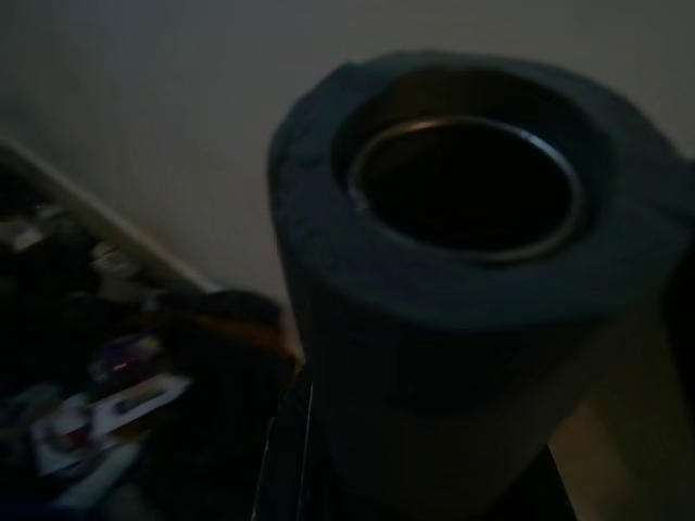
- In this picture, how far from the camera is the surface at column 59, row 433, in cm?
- About 67.4 centimetres.
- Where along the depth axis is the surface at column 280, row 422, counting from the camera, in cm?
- Maybe 6.7 centimetres.
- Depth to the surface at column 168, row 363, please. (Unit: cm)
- Close to 76.4 centimetres.
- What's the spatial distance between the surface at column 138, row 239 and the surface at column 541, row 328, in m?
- It comes to 0.923 metres.
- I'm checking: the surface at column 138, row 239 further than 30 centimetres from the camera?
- Yes.
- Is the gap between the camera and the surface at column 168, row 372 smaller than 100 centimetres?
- Yes.
